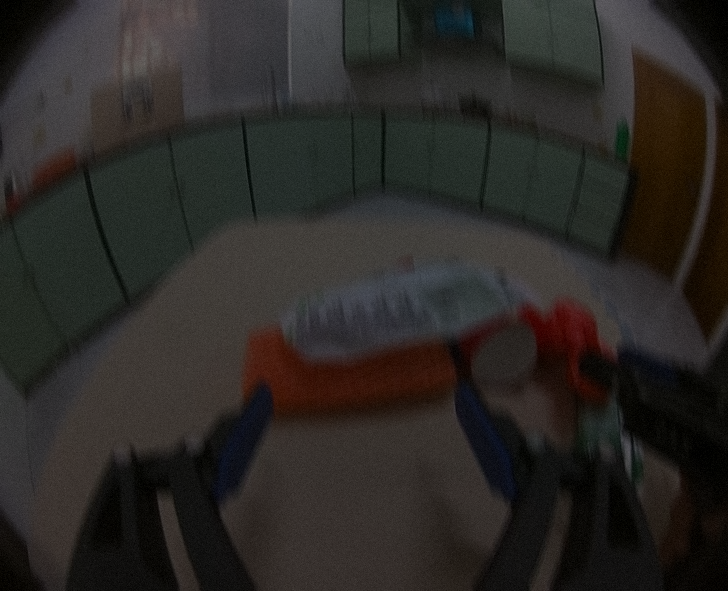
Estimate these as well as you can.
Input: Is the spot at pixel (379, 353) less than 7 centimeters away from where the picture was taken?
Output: no
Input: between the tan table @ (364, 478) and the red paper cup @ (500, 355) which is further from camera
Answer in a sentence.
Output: The red paper cup is the more distant one.
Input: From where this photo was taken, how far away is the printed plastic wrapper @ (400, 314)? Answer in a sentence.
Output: I'd estimate 16.4 centimeters.
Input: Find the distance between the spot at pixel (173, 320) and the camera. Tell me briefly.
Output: Somewhere near 22.4 centimeters.
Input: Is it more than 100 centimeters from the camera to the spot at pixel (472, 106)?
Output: yes
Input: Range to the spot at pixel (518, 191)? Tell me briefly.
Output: Around 162.1 centimeters.
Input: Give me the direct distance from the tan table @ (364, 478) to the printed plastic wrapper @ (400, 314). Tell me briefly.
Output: ~9.5 centimeters
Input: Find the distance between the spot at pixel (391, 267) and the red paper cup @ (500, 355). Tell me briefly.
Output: Estimated: 16.5 centimeters.
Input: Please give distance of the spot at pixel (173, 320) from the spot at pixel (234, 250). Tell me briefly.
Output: Around 14.5 centimeters, point to point.
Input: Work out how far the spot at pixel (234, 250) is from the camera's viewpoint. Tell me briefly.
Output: About 33.7 centimeters.
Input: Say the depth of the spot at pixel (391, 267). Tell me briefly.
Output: Roughly 29.6 centimeters from the viewpoint.
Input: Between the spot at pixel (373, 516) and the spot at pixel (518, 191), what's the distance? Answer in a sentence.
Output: My estimate is 208.3 centimeters.
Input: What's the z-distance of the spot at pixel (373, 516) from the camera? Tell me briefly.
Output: Estimated at 11.0 centimeters.
